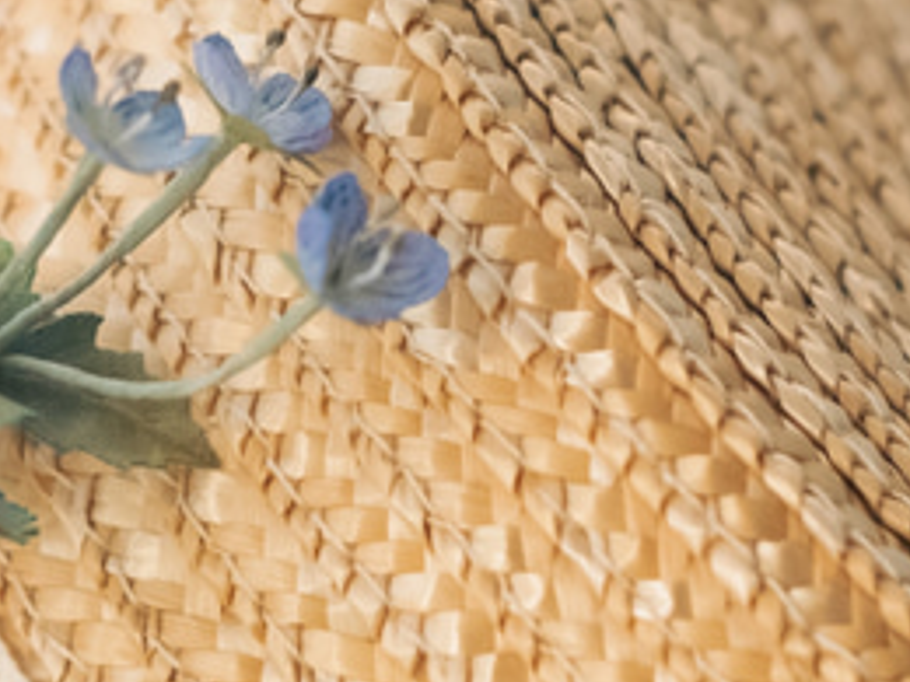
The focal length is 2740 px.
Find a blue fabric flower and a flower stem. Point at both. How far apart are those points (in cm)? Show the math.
Blue fabric flower: pixel (365, 257), depth ≈ 22.8 cm
Flower stem: pixel (190, 379), depth ≈ 23.3 cm
Difference across the image ≈ 1.8 cm
Depth difference = 23.3 − 22.8 = 0.5 cm
Straight-line distance = √(difference across the image² + depth difference²) = √(1.8² + 0.5²) = 1.9 cm
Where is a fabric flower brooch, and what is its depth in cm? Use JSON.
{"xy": [8, 344], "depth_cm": 23.5}
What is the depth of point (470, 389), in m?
0.24
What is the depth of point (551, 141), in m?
0.25
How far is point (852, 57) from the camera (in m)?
0.30
